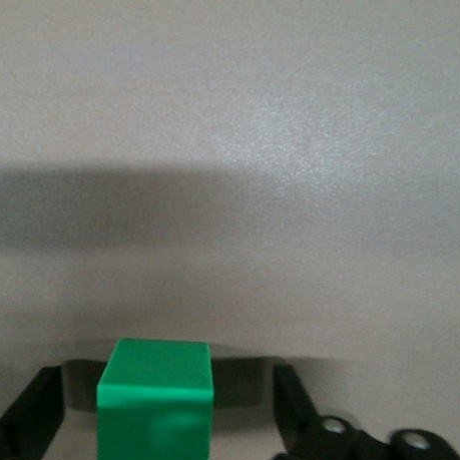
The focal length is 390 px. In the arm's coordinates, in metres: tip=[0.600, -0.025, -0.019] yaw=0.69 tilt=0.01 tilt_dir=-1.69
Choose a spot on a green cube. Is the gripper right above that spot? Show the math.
Green cube: pixel (156, 383)
Where the gripper would land: (168, 375)
Gap right in the picture ≈ 0.000 m
Gap up in the picture ≈ 0.022 m (measured parallel to the ground, though from here the point appears below the landing spot)
Picture right, in the arm's axes = (cos(yaw), sin(yaw)) = (cos(0.69), sin(0.69)) = (0.771, 0.637)
Picture up, in the arm's axes = (-sin(yaw), cos(yaw)) = (-0.637, 0.771)
Move = gap right * picture right + gap up * picture up = 0.000 * (0.771, 0.637) + 0.022 * (-0.637, 0.771) = (-0.014, 0.017) m
New position = tip + move = (0.600, -0.025) + (-0.014, 0.017) = (0.586, -0.008) m
Distance to move = sqrt((-0.014)^2 + 0.017^2) = 0.022 m
Lined up (within 0.02 m)? 0.022 >= 0.02, so no
